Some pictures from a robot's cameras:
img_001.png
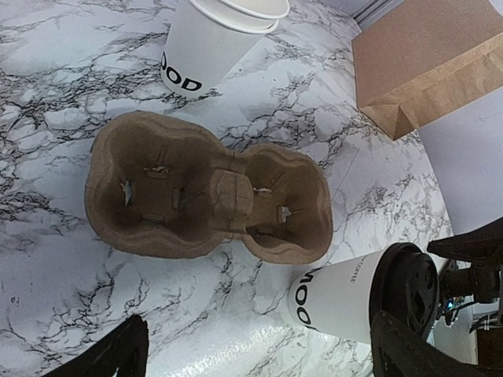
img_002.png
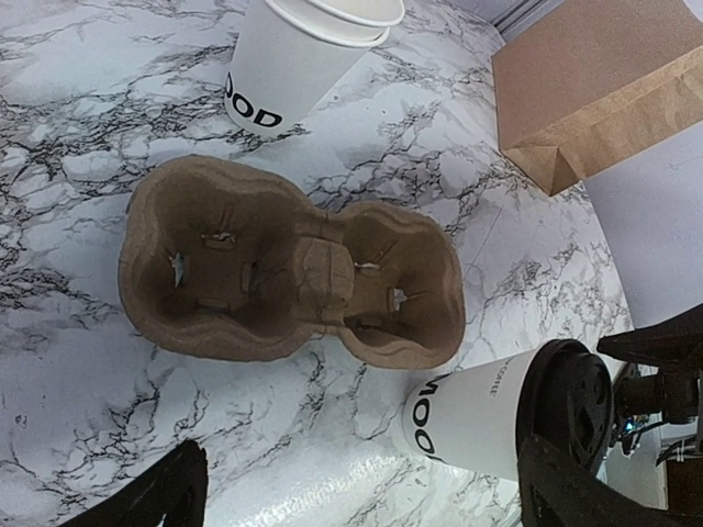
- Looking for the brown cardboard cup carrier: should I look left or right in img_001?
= left
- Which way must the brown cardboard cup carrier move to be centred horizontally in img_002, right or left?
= right
